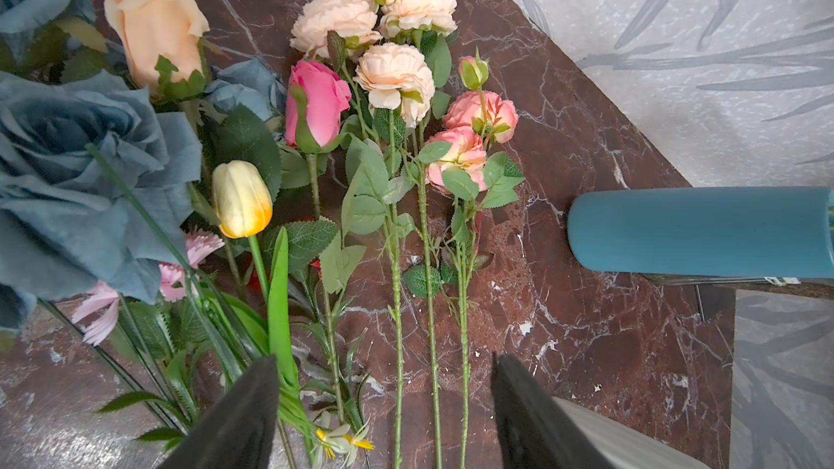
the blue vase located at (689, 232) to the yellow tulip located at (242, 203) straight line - 41 cm.
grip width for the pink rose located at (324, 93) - 4 cm.
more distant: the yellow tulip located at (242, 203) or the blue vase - The blue vase.
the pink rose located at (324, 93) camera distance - 22 cm.
